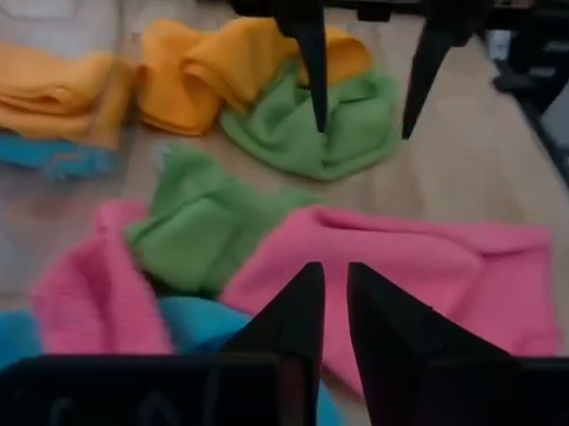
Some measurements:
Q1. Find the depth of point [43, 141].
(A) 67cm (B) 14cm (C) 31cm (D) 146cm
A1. (C) 31cm

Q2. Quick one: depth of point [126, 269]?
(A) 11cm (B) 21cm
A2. (B) 21cm

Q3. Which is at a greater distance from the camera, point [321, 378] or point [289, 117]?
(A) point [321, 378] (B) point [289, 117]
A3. (B) point [289, 117]

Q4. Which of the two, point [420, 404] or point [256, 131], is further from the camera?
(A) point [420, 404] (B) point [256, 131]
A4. (B) point [256, 131]

